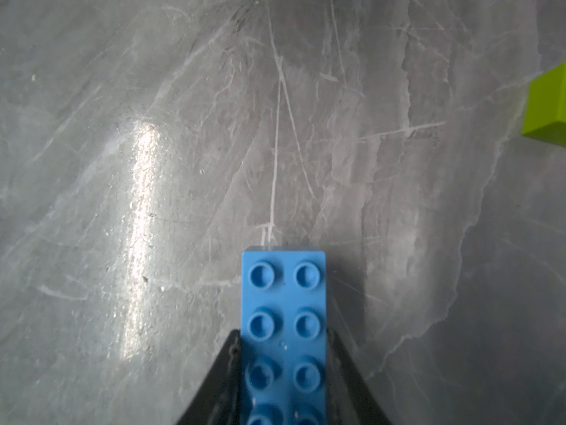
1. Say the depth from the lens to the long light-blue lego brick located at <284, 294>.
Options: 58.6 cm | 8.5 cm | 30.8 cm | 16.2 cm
8.5 cm
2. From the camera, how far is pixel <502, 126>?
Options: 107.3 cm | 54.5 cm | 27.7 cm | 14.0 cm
14.0 cm
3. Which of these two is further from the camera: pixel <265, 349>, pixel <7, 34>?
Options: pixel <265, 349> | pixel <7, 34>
pixel <7, 34>
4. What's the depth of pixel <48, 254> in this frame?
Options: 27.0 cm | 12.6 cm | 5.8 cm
12.6 cm
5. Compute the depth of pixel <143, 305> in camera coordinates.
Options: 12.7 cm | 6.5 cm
12.7 cm
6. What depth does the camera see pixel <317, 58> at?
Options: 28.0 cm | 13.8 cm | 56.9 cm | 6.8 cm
13.8 cm
